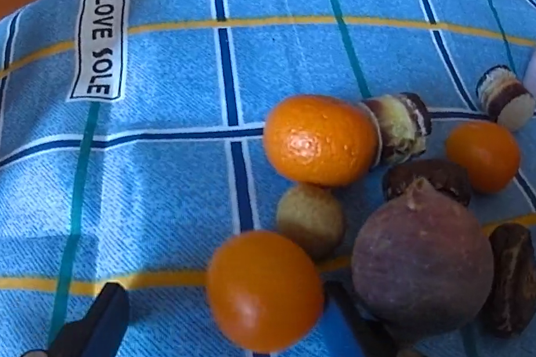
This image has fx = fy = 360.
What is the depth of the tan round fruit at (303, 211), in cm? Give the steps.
True size ≈ 2.7 cm
Opposite edges: (282, 195), (341, 240)
Size in the image = sqrt((341 - 282)^2 + (240 - 195)^2) = 74 px
Distance from the camera = focal length * true size / size in the image = 360 * 2.7 / 74 = 13.1 cm
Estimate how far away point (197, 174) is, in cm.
16.0
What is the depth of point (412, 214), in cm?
8.9
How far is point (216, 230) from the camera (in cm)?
14.2
